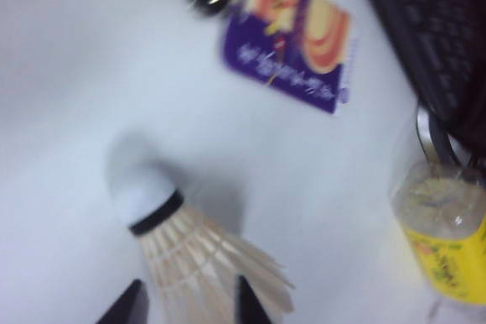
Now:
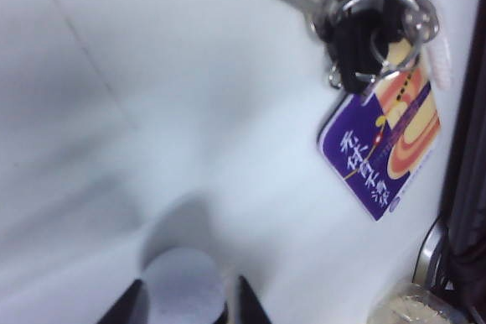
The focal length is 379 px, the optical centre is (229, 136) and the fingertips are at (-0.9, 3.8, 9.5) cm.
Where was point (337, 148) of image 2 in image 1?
[239, 63]
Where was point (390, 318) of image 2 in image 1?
[413, 201]
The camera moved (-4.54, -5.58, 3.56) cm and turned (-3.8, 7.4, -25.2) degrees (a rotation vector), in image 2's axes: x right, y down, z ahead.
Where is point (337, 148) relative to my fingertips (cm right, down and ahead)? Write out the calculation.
Same point in image 1: (239, 63)
Lens distortion: small
With the camera's turn undone = (239, 63) rotated by (3.8, -7.4, 25.2) degrees = (227, 38)
Parallax in x = 227 − 337 = -110 px
Pixels from centre = 227 − 229 = -2 px
Depth = (focal length × move right − pixels from centre × move ahead) ÷ parallax = (379 × (-4.54) − (-2) × 3.56) ÷ (-110) = (-1720.66 − (-7.12)) ÷ (-110) = -1713.54 ÷ (-110) = 15.6 cm
Right of the camera = (x − centre x) × depth ÷ focal length = (337 − 229) × 15.6 ÷ 379 = 4.4 cm
Down from the camera = (y − centre y) × depth ÷ focal length = (148 − 136) × 15.6 ÷ 379 = 0.5 cm
From the fingertips = (right, down, depth) − fingertips = (4.4, 0.5, 15.6) − (-0.9, 3.8, 9.5) = (5.3, -3.3, 6.1) cm
Between the fingers? no
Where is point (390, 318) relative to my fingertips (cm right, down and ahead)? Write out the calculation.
Same point in image 1: (413, 201)
Lens distortion: small
With the camera's turn undone = (413, 201) rotated by (3.8, -7.4, 25.2) degrees = (319, 231)
Parallax in y = 231 − 318 = -87 px
Pixels from centre = 231 − 136 = 95 px
Depth = (focal length × move down − pixels from centre × move ahead) ÷ parallax = (379 × (-5.58) − 95 × 3.56) ÷ (-87) = (-2114.82 − 338.2) ÷ (-87) = -2453.02 ÷ (-87) = 28.2 cm
Right of the camera ≈ 11.9 cm
Down from the camera ≈ 13.4 cm
From the fingertips = (right, down, depth) − fingertips = (11.9, 13.4, 28.2) − (-0.9, 3.8, 9.5) = (12.8, 9.6, 18.7) cm
Between the fingers? no
